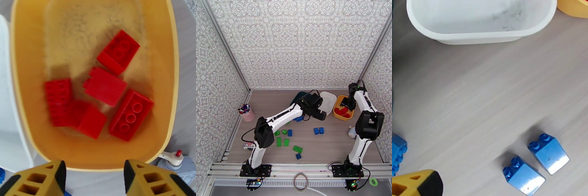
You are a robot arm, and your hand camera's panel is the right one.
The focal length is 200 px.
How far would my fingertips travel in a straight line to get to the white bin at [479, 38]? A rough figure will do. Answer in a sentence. The white bin at [479, 38] lies roughly 14 cm from the fingertips.
